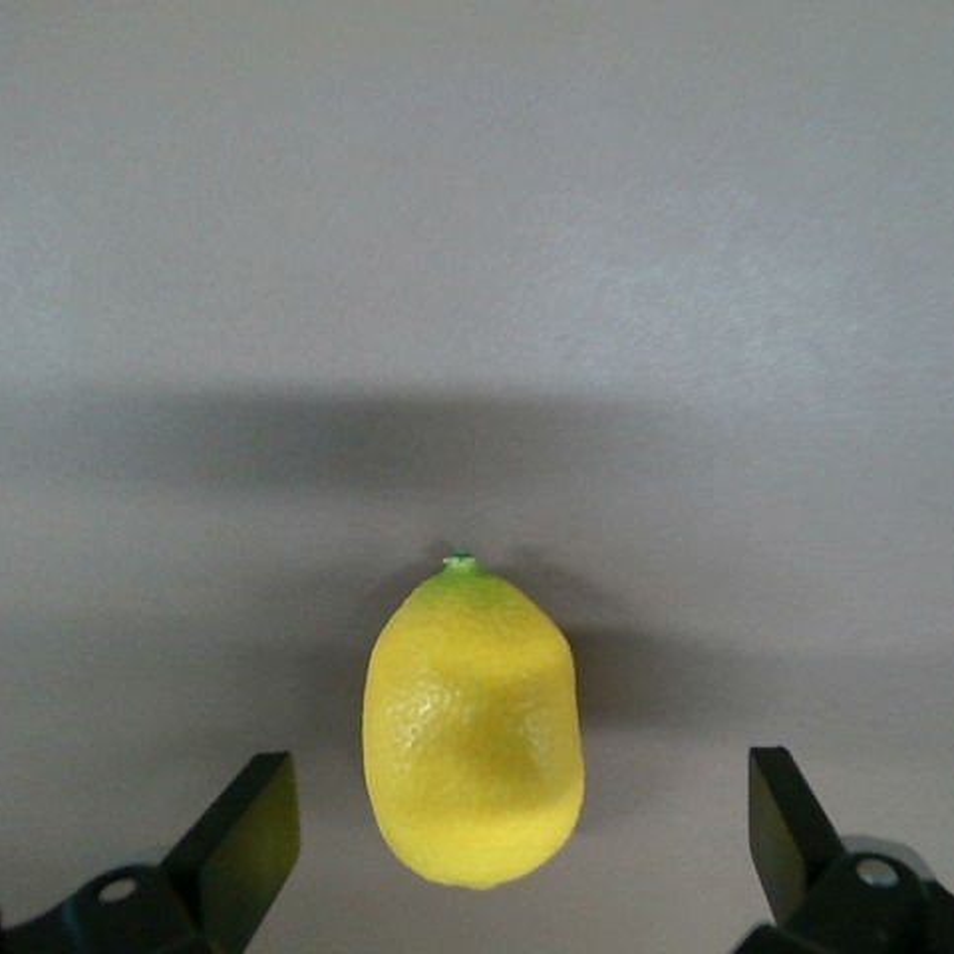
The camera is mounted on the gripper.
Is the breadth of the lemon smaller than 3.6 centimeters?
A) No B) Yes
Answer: A) No
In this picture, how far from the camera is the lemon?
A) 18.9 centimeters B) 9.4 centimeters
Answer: A) 18.9 centimeters
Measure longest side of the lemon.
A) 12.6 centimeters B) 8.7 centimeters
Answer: B) 8.7 centimeters
